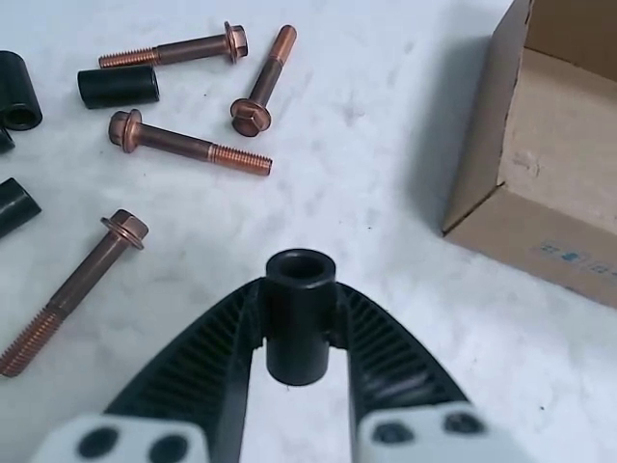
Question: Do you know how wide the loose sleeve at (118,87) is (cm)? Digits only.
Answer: 1.7

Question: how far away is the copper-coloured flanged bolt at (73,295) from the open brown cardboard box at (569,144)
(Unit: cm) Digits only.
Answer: 24.5

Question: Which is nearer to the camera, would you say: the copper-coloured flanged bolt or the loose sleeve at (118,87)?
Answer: copper-coloured flanged bolt

